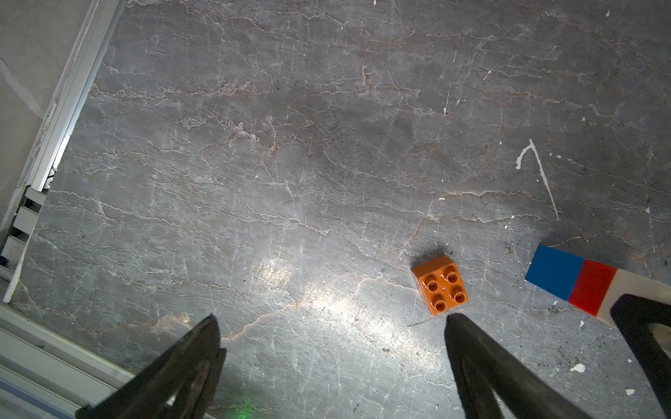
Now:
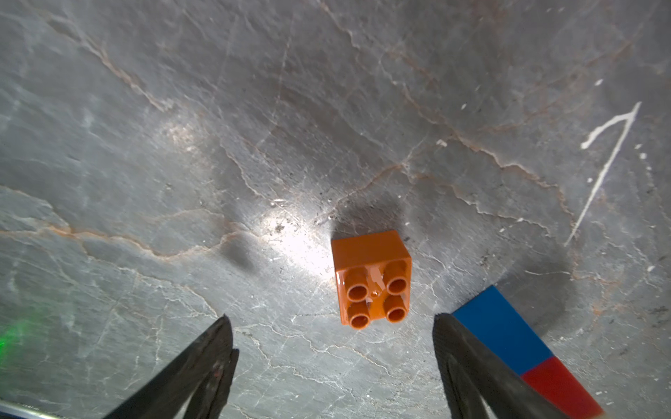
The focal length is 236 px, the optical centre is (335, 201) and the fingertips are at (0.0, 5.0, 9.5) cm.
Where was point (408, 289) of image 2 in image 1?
[460, 280]
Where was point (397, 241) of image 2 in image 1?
[444, 254]
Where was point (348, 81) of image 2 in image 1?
[389, 194]
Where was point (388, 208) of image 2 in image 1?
[432, 239]
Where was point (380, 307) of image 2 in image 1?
[451, 291]
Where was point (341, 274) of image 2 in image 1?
[421, 279]
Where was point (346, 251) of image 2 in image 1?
[420, 269]
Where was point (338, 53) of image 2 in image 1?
[382, 186]
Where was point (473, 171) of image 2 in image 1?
[465, 204]
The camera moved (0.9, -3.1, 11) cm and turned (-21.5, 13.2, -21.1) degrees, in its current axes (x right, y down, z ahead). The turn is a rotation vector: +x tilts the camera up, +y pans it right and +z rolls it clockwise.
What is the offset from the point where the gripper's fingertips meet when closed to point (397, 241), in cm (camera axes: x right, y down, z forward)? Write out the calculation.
Same point in image 1: (444, 254)
Lens distortion: small
Without the rotation = (444, 254) rotated by (21.5, -13.2, 21.1) degrees = (374, 188)
Shift in y = 188 - 241 = -53 px
Pixels from centre = 188 - 201 = -13 px
Depth = (focal length * move down - pixels from centre * move ahead) / shift = (236 * (-3.1) - (-13) * 11) / (-53) = (-731.6 - (-143)) / (-53) = -588.6 / (-53) = 11.1 cm
Right of the camera: about 2.9 cm
Down from the camera: about 1.7 cm
From the fingertips = (right, down, depth) - fingertips = (2.9, 1.7, 11.1) - (0.0, 5.0, 9.5) = (2.9, -3.3, 1.6) cm
If I closed now, would that point be between the fingertips? no
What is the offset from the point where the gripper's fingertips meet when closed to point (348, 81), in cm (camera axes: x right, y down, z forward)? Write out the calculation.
Same point in image 1: (389, 194)
Lens distortion: small, but non-square pixels can throw off triangulation
Depth by eye: about 8.2 cm
Right of the camera: about 0.5 cm
Down from the camera: about -3.9 cm
From the fingertips = (right, down, depth) - fingertips = (0.5, -3.9, 8.2) - (0.0, 5.0, 9.5) = (0.5, -8.9, -1.3) cm
If I closed now, would that point be between the fingertips? no
